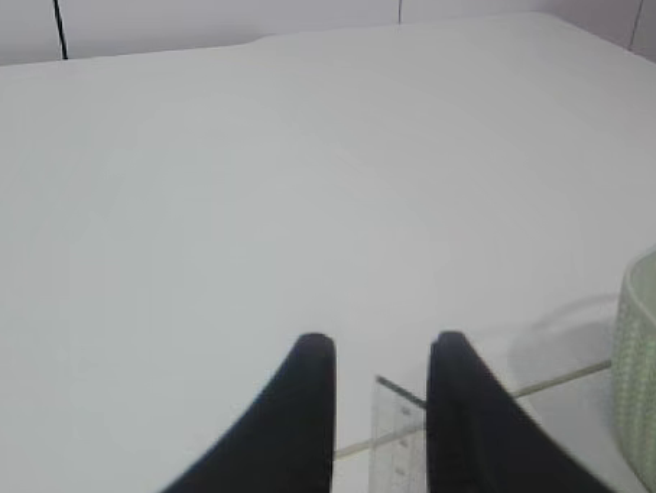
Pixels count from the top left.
Question: Quick one: depth of point (x=551, y=73)? Give it in centimetres.
Answer: 77.2 centimetres

Question: Which is closer to the camera if you compare the ruler located at (x=400, y=477) and point (x=575, y=350)?
Answer: the ruler located at (x=400, y=477)

Question: Estimate the camera's range to point (x=275, y=59). Give it in centimetres.
Answer: 78.2 centimetres

Question: Report the depth value at point (x=636, y=10). Give it in centimetres.
Answer: 101.4 centimetres

